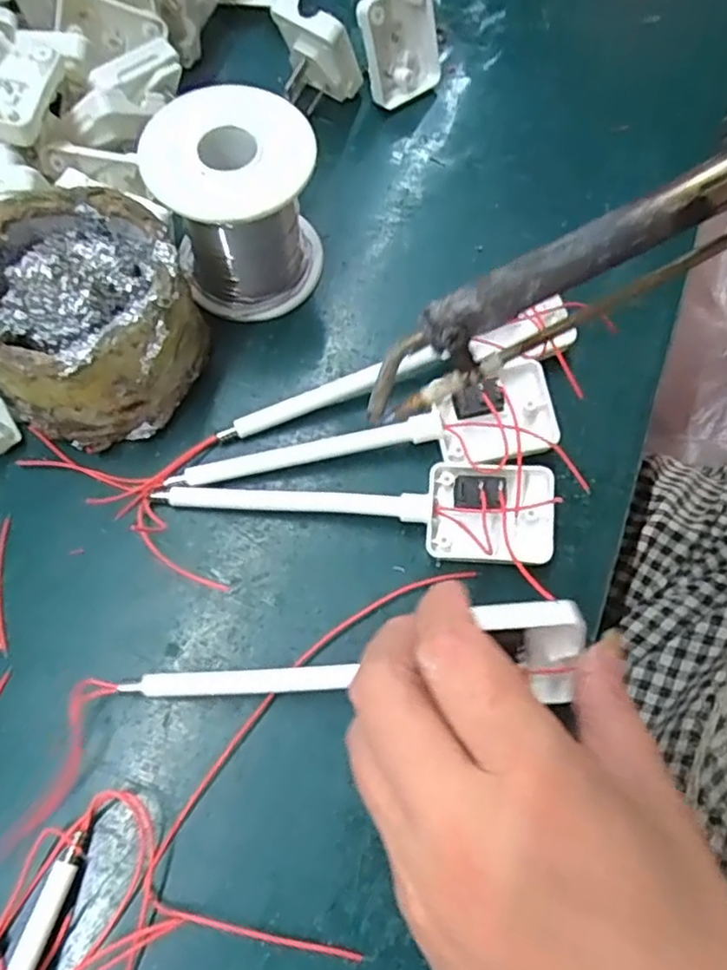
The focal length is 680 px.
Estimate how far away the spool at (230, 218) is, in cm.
28.6
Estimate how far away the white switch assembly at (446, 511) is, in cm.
26.9
